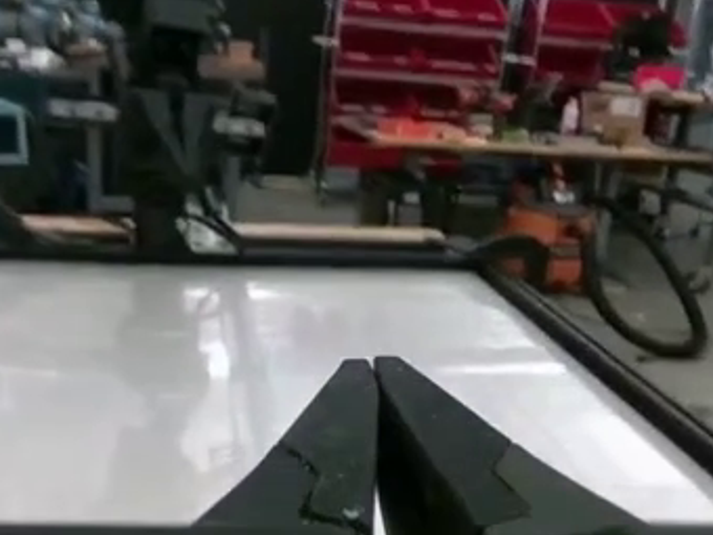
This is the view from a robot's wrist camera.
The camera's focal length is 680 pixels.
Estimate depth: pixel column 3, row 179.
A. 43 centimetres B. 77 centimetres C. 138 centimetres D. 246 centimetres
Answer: D. 246 centimetres
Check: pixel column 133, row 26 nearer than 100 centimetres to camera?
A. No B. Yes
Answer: B. Yes
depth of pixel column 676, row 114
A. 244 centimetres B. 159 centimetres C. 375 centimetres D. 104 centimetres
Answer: C. 375 centimetres
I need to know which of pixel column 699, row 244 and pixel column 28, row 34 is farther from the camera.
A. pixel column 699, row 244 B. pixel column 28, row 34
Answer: A. pixel column 699, row 244
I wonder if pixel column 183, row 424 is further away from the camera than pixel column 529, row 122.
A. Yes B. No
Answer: B. No
